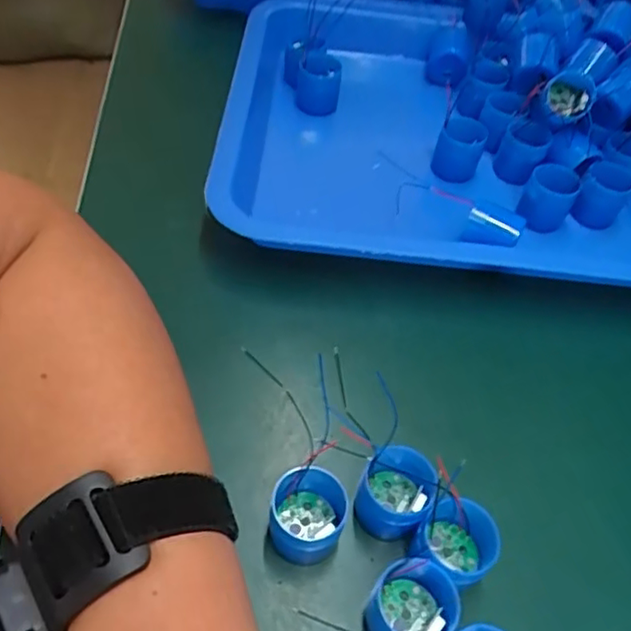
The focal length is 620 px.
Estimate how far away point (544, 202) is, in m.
0.356
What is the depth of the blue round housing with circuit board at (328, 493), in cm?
24.7
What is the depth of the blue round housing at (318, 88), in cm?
43.1
